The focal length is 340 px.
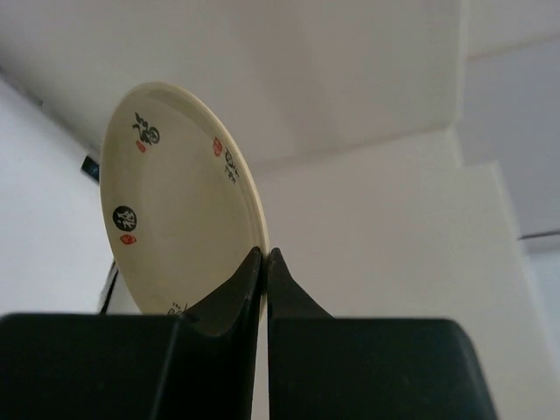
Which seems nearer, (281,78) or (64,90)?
(281,78)

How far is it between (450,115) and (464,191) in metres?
0.113

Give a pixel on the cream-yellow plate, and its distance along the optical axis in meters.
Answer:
[179,202], 0.196 meters

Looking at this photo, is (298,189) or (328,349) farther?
(298,189)

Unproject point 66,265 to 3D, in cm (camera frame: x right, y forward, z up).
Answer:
(-30.5, 48.6, -7.2)

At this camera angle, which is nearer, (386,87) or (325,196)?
(386,87)

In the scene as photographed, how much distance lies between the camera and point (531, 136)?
79.5 centimetres

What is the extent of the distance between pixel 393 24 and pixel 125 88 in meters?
0.342

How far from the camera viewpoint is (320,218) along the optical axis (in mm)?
493

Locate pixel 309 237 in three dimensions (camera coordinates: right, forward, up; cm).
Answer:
(4.1, 48.6, -3.2)

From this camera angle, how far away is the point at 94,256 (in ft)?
1.740

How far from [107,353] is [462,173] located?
487mm

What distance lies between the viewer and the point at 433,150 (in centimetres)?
47.3

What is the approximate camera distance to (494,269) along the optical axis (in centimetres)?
37.6

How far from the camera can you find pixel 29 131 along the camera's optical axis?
0.462 m

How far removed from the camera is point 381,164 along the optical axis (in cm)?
49.6

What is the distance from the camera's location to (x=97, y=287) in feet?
1.736

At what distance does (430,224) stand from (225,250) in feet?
1.091
